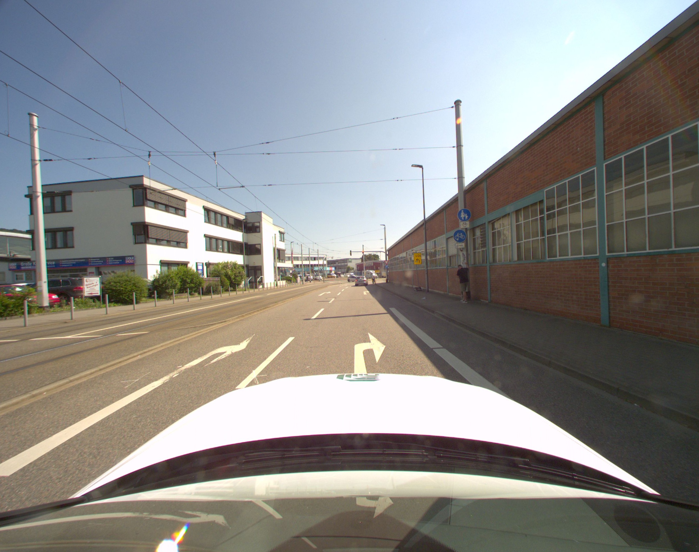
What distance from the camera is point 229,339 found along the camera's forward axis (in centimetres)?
666

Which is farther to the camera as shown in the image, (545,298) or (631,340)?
(545,298)

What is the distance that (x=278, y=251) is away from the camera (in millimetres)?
51047

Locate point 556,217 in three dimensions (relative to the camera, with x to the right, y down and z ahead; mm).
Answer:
(5406, -1494, 6983)

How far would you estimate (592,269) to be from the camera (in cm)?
604

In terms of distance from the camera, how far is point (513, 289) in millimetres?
9124

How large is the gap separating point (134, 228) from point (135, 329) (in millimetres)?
21797

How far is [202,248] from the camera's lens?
31492 mm

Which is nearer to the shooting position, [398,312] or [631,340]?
[631,340]

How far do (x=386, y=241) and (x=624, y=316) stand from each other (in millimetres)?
39668

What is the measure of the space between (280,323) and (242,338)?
6.96 ft

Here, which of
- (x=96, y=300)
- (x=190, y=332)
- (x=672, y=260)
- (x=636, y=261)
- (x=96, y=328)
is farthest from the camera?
(x=96, y=300)

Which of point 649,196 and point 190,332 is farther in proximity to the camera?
point 190,332

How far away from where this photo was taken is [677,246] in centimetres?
444

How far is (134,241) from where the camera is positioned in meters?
24.4

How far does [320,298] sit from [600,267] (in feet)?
49.5

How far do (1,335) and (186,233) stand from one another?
23.1 meters

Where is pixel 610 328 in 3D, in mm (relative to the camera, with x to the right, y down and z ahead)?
(5440, 1132, 5558)

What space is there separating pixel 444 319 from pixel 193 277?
23766 mm

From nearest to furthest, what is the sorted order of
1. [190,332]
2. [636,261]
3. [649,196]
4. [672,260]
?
[672,260]
[636,261]
[649,196]
[190,332]

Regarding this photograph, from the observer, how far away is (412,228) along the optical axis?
2429 cm

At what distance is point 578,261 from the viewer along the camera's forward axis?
6.40m

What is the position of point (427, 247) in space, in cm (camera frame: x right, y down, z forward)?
(557, -204, 2000)
